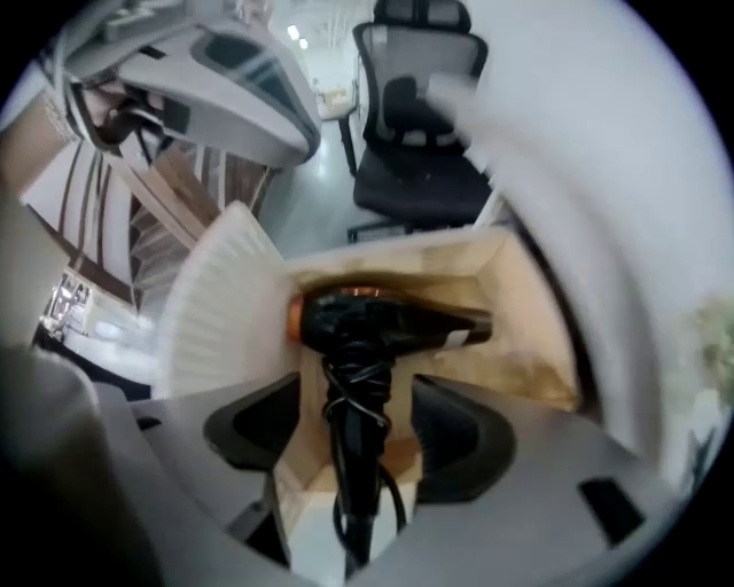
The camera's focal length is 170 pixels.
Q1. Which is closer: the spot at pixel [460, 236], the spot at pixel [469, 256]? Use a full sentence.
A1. Of the spot at pixel [460, 236] and the spot at pixel [469, 256], the shallower in depth is the spot at pixel [460, 236].

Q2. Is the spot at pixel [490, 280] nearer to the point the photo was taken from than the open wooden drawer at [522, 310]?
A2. no

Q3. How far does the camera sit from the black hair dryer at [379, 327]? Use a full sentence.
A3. The estimated depth of the black hair dryer at [379, 327] from the camera is 15.8 centimetres.

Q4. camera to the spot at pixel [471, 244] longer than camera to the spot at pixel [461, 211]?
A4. no

